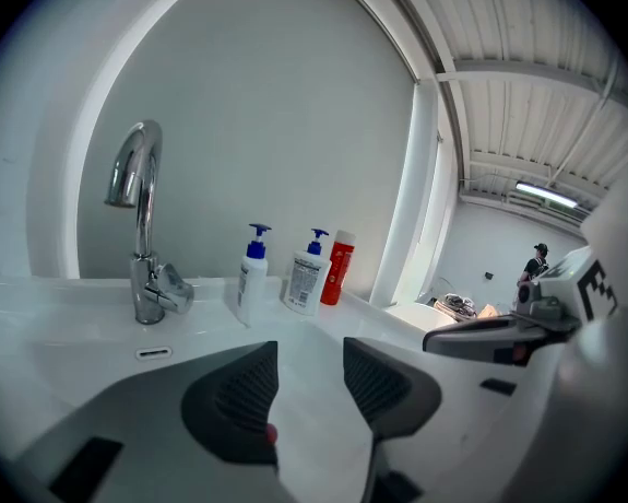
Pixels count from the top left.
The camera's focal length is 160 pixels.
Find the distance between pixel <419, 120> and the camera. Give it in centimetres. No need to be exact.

About 103 cm

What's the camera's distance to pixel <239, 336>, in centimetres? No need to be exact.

About 26 cm

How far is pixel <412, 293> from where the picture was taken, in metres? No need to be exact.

About 1.94 m

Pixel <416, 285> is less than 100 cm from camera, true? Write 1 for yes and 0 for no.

0

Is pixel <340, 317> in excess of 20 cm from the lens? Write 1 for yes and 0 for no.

1

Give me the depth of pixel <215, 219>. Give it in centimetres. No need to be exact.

About 41 cm

